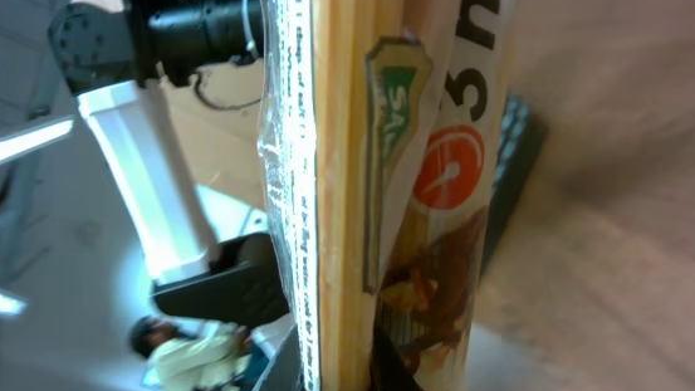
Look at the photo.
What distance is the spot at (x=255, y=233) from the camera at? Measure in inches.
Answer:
About 17.3 inches
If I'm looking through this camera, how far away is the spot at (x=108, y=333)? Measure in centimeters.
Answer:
About 387.4 centimeters
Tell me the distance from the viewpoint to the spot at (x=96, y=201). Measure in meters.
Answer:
About 3.629 meters
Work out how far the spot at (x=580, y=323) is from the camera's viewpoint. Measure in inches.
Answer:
About 16.9 inches
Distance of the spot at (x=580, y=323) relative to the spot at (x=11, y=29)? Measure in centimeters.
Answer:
About 447.3 centimeters
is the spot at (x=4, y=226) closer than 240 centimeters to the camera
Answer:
No
